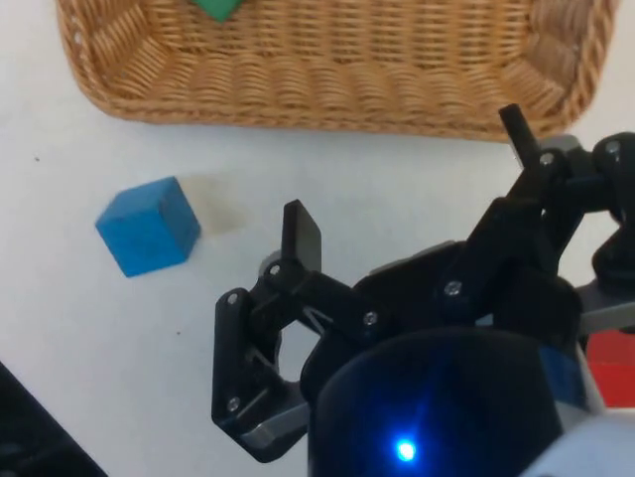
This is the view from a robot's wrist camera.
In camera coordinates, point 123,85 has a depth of 0.359 metres.
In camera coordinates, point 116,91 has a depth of 0.358 metres.
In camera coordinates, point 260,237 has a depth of 0.476 metres.
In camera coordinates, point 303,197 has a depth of 0.454 metres.
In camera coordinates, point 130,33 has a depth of 0.368 metres.
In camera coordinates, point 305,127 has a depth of 0.354 metres.
